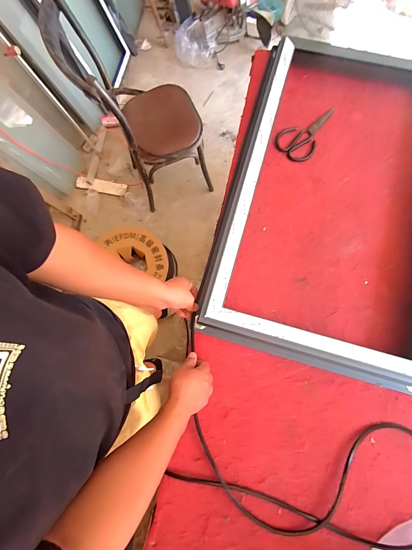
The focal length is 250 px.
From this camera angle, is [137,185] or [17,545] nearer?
[17,545]

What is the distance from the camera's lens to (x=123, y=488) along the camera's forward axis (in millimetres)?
324

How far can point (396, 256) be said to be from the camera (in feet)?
2.229

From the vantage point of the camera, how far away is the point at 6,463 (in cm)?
19.9

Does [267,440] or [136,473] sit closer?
[136,473]

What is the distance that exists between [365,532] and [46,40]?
1563 mm

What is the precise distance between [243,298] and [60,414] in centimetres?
47.0

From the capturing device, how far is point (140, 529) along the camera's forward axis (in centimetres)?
118.9

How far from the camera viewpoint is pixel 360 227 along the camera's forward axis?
0.697 metres

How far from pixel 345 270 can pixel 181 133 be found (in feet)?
3.233

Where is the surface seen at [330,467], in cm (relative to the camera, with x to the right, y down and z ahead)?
(28.9, 44.9, 55.9)

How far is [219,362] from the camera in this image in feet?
2.009

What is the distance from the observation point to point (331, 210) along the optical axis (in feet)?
2.346

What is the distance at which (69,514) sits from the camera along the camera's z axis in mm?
289

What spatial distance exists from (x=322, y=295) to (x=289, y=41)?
0.721 m

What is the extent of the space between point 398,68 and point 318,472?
1.131 metres

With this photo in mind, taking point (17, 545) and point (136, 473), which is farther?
point (136, 473)

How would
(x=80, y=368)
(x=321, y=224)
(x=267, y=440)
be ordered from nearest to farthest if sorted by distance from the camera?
(x=80, y=368), (x=267, y=440), (x=321, y=224)

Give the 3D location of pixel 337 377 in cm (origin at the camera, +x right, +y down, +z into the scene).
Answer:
(32.0, 25.2, 60.1)

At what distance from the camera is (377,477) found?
55.3 centimetres

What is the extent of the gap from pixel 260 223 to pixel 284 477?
62.5 cm

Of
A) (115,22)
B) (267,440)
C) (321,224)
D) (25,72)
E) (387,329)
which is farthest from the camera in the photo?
(115,22)

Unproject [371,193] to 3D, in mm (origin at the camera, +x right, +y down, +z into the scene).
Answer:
(463, -223, 722)
